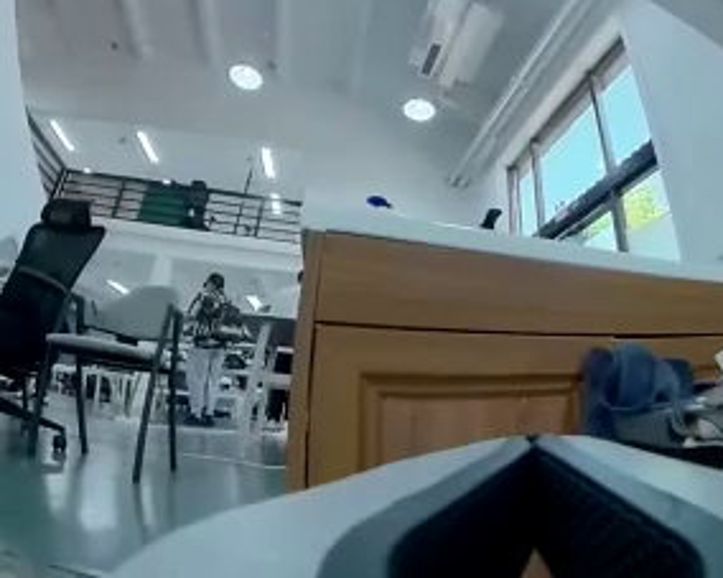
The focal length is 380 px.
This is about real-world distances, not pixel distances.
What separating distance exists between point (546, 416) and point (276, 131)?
26.454 feet

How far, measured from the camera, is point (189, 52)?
7075 millimetres

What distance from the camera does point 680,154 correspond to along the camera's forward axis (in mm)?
2322

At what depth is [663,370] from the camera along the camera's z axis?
23.6cm

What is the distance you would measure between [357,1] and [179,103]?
4.026 metres

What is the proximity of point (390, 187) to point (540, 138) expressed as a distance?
9.998ft

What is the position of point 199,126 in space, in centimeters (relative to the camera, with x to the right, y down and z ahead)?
(-326.6, -299.8, 740.5)

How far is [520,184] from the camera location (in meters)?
6.153

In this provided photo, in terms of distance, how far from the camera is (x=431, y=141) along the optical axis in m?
7.590

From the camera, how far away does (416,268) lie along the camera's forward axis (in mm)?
314

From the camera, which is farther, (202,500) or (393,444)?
(202,500)

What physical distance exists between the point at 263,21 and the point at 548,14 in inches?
191.65

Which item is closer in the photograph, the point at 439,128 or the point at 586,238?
the point at 586,238

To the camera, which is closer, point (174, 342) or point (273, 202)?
point (174, 342)

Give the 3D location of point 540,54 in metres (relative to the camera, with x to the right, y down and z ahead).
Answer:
(2.212, -3.236, 4.253)

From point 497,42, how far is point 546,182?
233.2 centimetres

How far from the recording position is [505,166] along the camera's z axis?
21.107 ft

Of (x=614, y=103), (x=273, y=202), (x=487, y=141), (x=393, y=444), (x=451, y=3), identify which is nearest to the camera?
(x=393, y=444)

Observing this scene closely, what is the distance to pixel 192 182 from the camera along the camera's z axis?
290.45 inches

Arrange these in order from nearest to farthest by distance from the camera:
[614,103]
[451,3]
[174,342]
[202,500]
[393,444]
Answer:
[393,444], [202,500], [174,342], [614,103], [451,3]

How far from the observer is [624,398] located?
0.827 feet

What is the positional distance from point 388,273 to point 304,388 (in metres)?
0.106

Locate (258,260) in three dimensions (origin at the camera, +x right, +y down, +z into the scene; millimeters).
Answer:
(-1746, -454, 6852)
